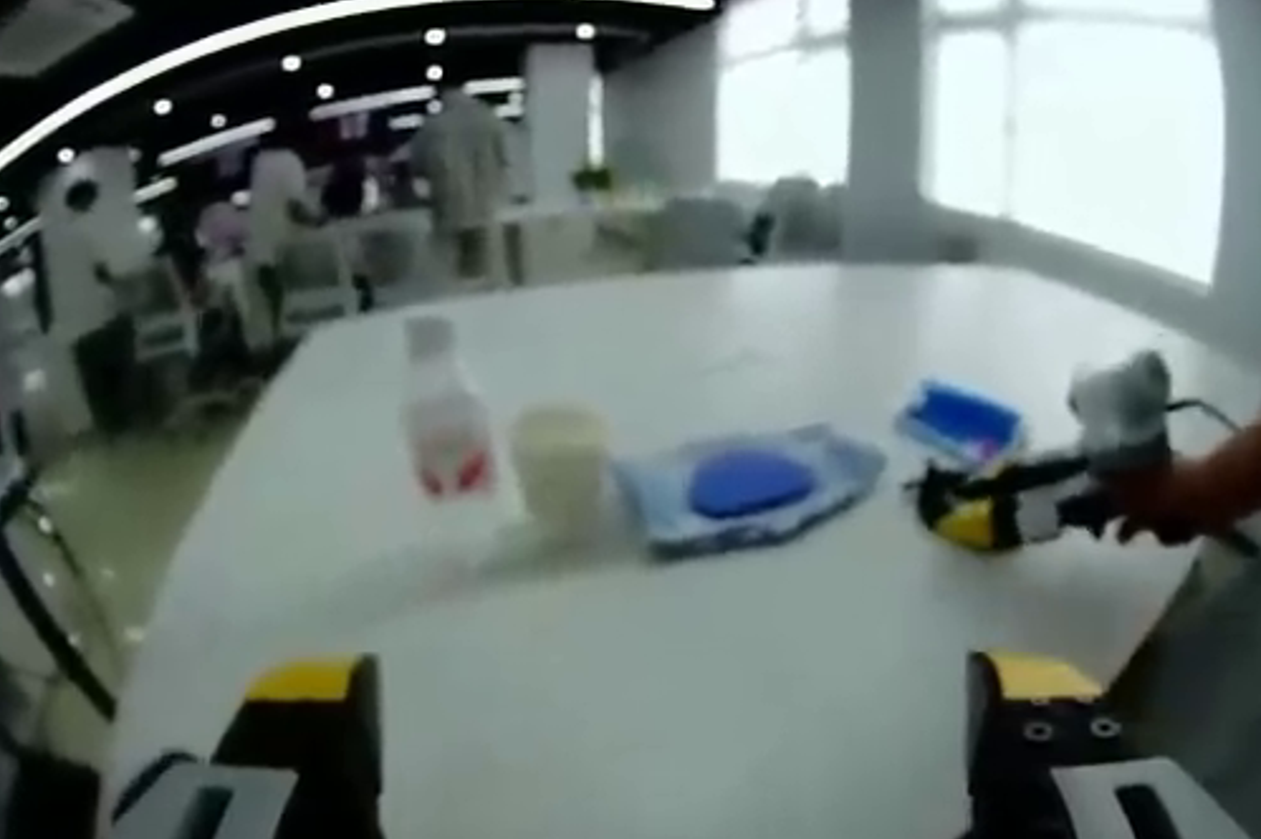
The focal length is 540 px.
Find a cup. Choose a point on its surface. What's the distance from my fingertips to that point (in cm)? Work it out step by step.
Where the fingertips would meet: at (652, 645), depth: about 12.4 cm
Cup: at (557, 443), depth: about 34.1 cm
Ahead = object depth - fingertip depth = 34.1 - 12.4 = 21.7 cm
Right of the fingertips: about -6.6 cm
Down from the fingertips: about -4.7 cm
Distance = sqrt(ahead^2 + right^2 + down^2) = sqrt(21.7^2 + (-6.6)^2 + (-4.7)^2) = 23.2 cm
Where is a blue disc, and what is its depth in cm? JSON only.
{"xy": [736, 481], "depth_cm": 42.6}
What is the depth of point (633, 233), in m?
3.579
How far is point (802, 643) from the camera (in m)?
0.293
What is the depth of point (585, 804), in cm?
20.3
